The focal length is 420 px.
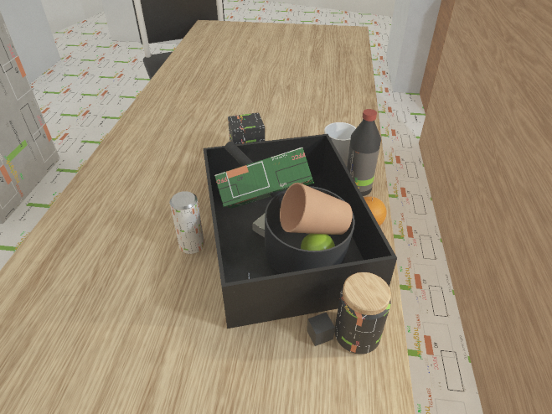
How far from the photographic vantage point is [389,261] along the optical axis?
729 mm

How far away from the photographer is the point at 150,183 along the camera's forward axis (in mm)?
1067

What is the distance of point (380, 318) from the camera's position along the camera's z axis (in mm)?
658

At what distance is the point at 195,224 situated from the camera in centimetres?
84.0

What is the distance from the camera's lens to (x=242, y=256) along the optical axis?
0.882 m

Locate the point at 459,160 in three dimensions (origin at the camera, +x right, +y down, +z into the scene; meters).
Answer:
(0.699, -0.177, 1.609)

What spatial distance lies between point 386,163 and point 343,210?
1475mm

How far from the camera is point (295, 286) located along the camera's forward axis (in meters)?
0.719

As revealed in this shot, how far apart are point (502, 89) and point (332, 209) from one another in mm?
844

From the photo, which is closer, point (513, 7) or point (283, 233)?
point (283, 233)

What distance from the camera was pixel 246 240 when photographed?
3.002 ft

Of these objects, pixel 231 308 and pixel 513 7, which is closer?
pixel 231 308

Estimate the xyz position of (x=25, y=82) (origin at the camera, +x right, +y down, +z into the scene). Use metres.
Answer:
(-1.126, -0.559, 1.878)

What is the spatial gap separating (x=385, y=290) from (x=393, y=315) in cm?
14.0

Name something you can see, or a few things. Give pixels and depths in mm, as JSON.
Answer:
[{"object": "can", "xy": [187, 222], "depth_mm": 825}, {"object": "box", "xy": [263, 178], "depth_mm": 830}, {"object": "cup", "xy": [316, 213], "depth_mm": 738}, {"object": "jar", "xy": [362, 313], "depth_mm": 648}]

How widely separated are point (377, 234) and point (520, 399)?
641mm

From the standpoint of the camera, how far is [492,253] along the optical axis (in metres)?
1.258

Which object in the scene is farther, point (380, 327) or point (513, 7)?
point (513, 7)
